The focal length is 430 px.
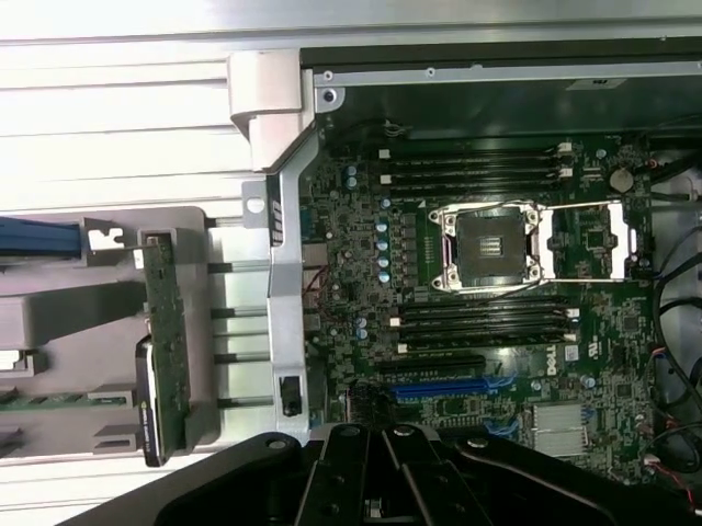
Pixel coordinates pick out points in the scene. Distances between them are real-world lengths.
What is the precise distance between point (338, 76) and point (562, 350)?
0.29 meters

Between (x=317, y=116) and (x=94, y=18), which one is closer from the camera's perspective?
(x=317, y=116)

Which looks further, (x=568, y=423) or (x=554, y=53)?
(x=568, y=423)

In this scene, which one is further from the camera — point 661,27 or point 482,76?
point 661,27

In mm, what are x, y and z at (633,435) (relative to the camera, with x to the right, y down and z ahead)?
(248, 147, 373)

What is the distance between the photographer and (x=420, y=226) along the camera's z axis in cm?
36.0

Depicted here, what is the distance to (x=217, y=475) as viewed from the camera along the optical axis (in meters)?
0.09

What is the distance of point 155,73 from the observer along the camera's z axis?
14.51 inches

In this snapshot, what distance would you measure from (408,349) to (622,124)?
24.4 centimetres

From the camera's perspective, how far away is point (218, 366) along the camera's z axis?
14.90 inches

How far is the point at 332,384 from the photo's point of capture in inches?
14.30

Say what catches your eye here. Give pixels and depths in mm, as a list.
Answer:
- gpu [166,351]: 312 mm

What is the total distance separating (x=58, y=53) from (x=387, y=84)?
1.065 ft

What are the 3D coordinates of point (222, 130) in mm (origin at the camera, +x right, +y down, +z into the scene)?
(-110, -118, 371)

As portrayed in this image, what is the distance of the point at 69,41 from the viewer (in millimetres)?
366

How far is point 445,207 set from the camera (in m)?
0.36

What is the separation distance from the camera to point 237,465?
3.58 inches

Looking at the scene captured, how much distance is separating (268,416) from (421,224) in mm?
215
